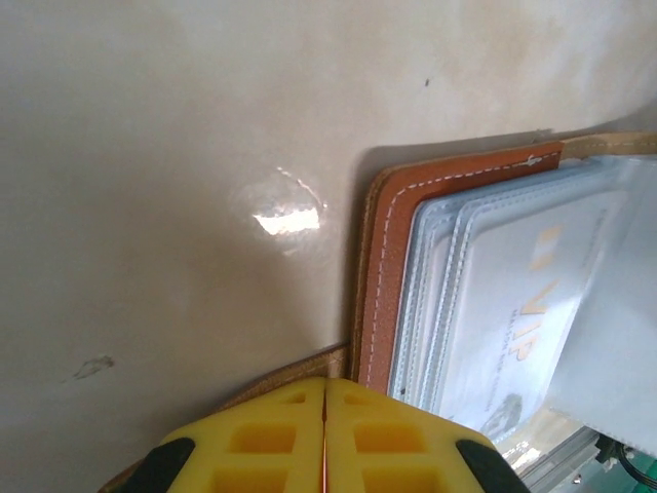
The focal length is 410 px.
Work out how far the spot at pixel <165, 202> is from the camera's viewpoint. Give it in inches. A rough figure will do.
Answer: 2in or so.
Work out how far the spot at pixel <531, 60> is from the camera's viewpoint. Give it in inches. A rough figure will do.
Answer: 3in or so.
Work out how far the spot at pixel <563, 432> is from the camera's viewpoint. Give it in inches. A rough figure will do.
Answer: 10in or so.
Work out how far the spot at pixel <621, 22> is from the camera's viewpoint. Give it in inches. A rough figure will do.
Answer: 4in or so.
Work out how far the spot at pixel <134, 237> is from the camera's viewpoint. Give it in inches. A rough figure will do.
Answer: 2in or so.
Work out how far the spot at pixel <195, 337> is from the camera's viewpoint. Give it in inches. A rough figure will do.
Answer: 3in or so.
